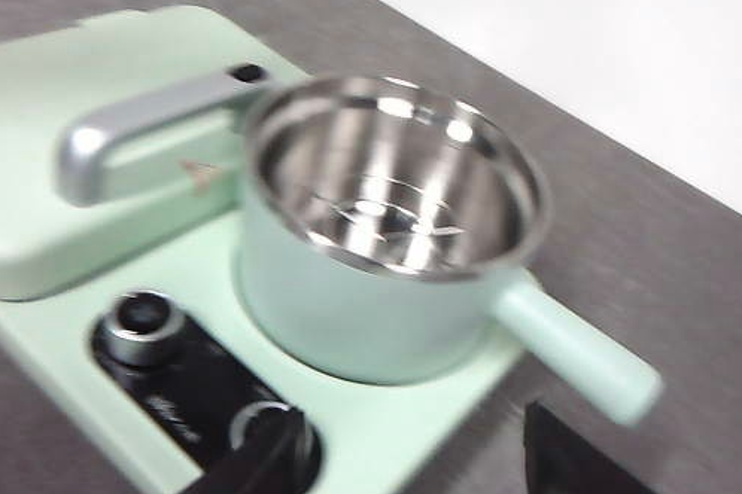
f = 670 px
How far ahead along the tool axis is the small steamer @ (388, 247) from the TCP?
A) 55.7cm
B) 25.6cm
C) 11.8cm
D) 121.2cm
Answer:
B
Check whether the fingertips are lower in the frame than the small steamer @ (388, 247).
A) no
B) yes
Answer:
B
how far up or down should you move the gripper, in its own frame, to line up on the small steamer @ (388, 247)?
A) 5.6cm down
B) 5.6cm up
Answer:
A
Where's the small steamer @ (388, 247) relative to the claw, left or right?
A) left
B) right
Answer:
A
